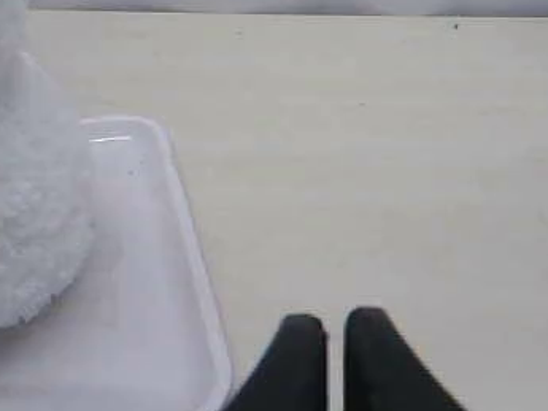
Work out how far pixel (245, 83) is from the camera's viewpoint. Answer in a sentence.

From the lens, pixel (245, 83) is about 58.6 cm away.

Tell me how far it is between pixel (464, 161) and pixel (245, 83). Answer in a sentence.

Between pixel (464, 161) and pixel (245, 83), the distance is 18.0 cm.

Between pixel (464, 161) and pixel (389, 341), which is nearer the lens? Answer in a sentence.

Depth-wise, of pixel (389, 341) and pixel (464, 161), the nearer is pixel (389, 341).

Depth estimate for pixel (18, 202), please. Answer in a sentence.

From the viewpoint of this photo, pixel (18, 202) is 32.7 cm away.

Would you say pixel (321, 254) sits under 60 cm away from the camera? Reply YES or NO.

YES

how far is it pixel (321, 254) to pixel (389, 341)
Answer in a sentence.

From pixel (321, 254) to pixel (389, 341) it is 31.8 cm.

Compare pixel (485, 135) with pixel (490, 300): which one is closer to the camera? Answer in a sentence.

Of the two, pixel (485, 135) and pixel (490, 300), the one nearest the camera is pixel (490, 300).

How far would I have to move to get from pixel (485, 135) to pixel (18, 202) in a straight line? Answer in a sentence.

Pixel (485, 135) and pixel (18, 202) sit about 31.9 cm from each other.

